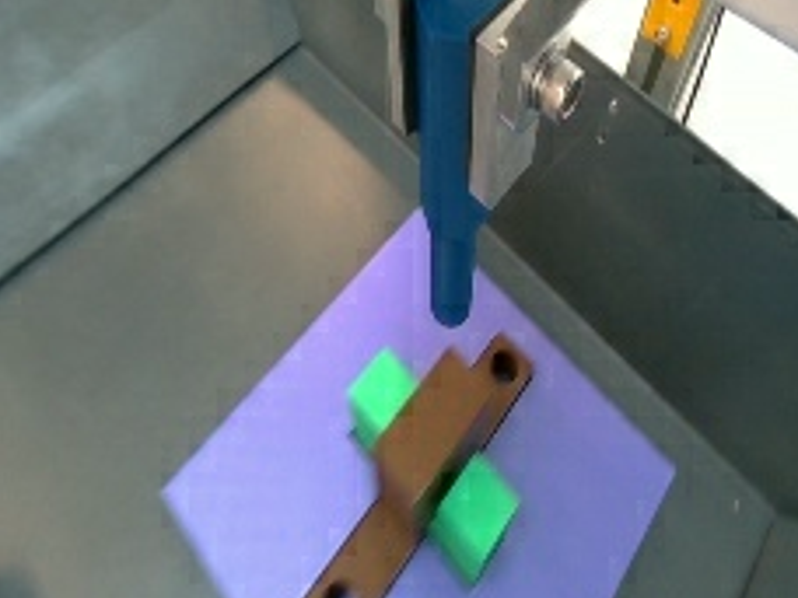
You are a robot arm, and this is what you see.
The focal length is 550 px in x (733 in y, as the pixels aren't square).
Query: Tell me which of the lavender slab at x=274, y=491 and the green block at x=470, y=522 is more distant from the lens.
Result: the lavender slab
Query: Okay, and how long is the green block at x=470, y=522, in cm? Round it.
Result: 5 cm
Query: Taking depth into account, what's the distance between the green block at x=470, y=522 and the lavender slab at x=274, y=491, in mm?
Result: 131 mm
